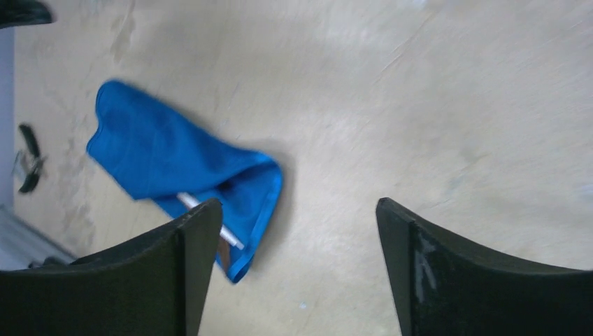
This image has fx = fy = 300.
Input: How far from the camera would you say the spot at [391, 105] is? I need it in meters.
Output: 0.223 m
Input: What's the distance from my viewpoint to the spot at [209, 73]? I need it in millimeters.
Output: 301 mm
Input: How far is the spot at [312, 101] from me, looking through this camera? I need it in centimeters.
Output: 25.2 cm
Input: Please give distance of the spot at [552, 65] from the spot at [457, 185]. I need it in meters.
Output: 0.089 m
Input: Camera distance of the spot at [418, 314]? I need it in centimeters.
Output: 10.0 cm
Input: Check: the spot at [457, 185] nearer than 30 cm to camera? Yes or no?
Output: yes
